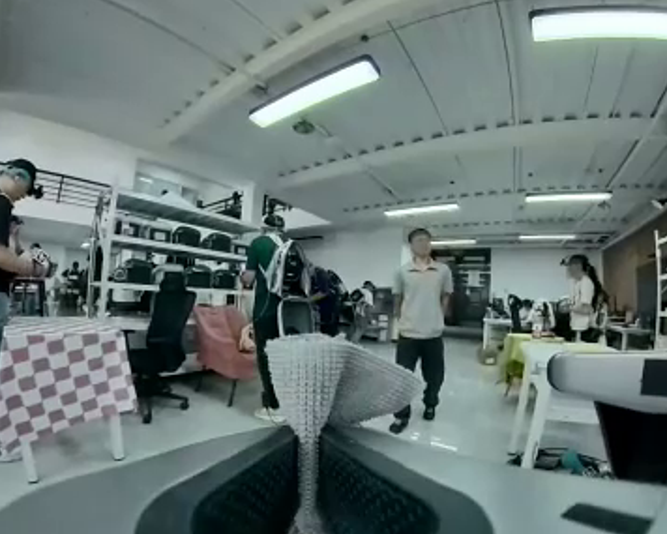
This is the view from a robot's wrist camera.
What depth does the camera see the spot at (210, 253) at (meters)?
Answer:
approx. 2.813 m
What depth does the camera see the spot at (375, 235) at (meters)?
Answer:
approx. 5.696 m
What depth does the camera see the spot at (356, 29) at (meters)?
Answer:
approx. 1.584 m
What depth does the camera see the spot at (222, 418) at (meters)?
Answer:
approx. 1.832 m
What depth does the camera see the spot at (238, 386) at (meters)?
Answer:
approx. 2.530 m
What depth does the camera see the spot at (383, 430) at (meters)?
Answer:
approx. 1.900 m
